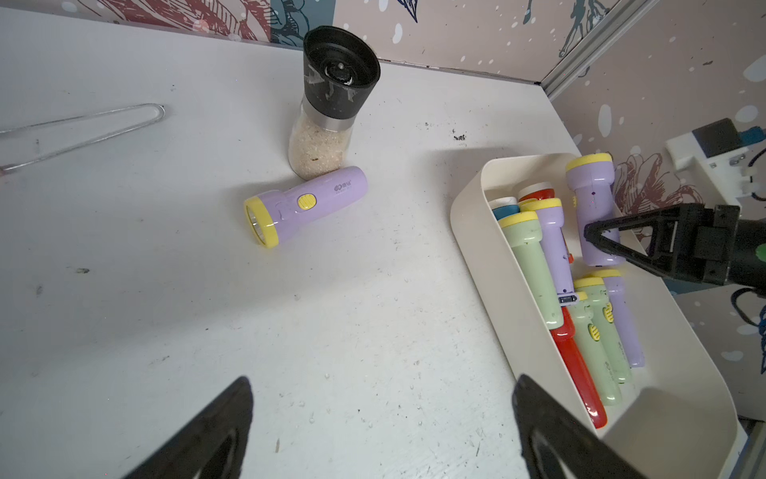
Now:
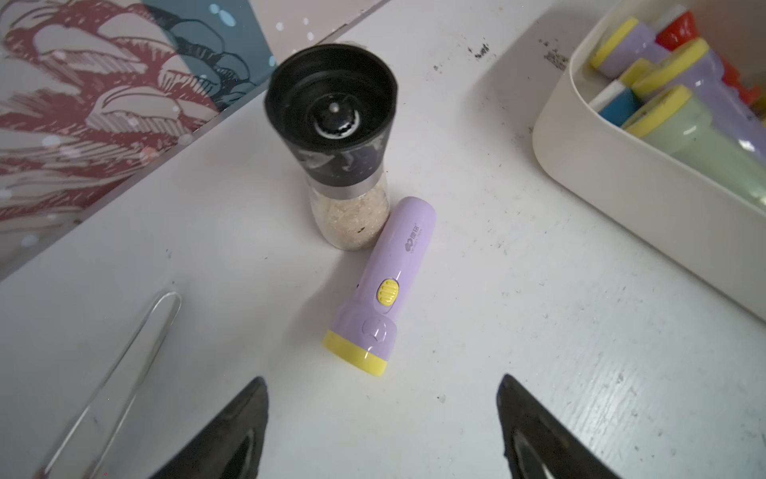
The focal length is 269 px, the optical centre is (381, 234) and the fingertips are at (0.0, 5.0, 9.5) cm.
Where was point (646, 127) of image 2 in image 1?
[507, 222]
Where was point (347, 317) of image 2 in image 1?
[272, 196]
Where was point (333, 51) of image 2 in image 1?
[358, 42]
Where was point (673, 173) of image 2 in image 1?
[507, 257]
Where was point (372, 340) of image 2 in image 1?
[280, 219]
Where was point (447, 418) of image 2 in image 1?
[292, 310]
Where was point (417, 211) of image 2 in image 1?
[356, 175]
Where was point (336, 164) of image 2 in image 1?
[323, 88]
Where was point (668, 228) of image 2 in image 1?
[493, 293]
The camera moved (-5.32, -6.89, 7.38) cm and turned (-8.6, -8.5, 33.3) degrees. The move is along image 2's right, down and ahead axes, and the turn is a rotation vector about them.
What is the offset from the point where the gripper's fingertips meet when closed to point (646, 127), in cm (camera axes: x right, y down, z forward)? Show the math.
In image 1: (507, 222)
Lens distortion: small
With the camera's turn undone = (507, 222) rotated by (8.6, 8.5, -33.3) degrees = (520, 92)
Disparity in x = 520 - 646 = -126 px
Pixels from centre = 520 - 381 = 139 px
Depth = (focal length * move right - pixels from centre * move ahead) / disparity = (269 * (-5.32) - 139 * 7.38) / (-126) = (-1431.08 - 1025.82) / (-126) = -2456.9 / (-126) = 19.5 cm
Right of the camera ~ 19.3 cm
Down from the camera ~ -7.3 cm
Offset = (right, down, depth) - fingertips = (19.3, -7.3, 19.5) - (0.0, 5.0, 9.5) = (19.3, -12.3, 10.0) cm
Between the fingers? no
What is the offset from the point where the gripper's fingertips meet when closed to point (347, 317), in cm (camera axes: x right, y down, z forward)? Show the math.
In image 1: (272, 196)
Lens distortion: small, but non-square pixels can throw off triangulation
Depth by eye ~ 17.2 cm
Right of the camera ~ -2.2 cm
Down from the camera ~ 5.0 cm
Offset = (right, down, depth) - fingertips = (-2.2, 5.0, 17.2) - (0.0, 5.0, 9.5) = (-2.2, 0.0, 7.7) cm
Between the fingers? no
